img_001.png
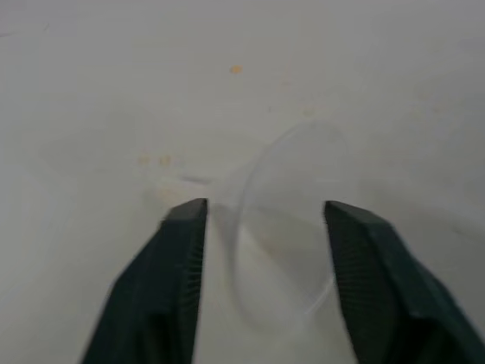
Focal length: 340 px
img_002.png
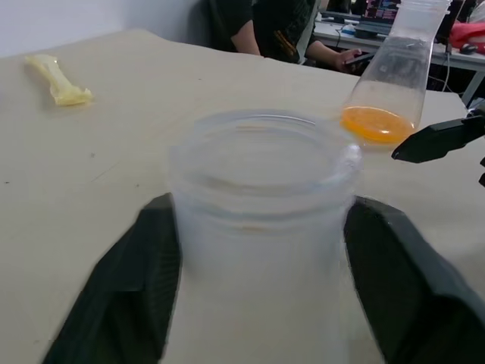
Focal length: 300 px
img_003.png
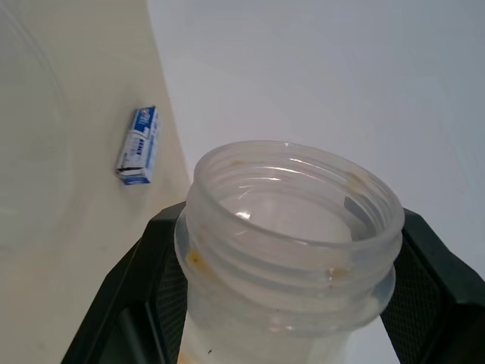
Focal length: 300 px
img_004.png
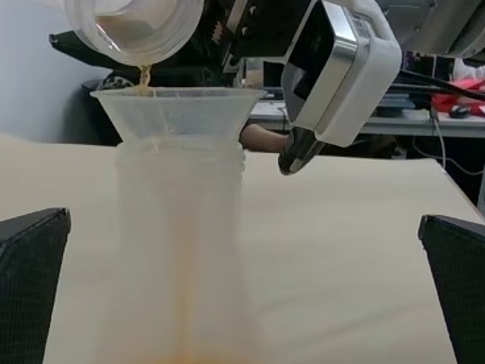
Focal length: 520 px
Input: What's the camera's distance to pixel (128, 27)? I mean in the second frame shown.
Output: around 78.2cm
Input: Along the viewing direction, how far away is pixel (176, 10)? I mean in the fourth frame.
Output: around 20.5cm
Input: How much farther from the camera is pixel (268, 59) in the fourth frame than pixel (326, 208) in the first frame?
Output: 12.9cm
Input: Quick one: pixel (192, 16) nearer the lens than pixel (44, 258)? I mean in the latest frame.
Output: no
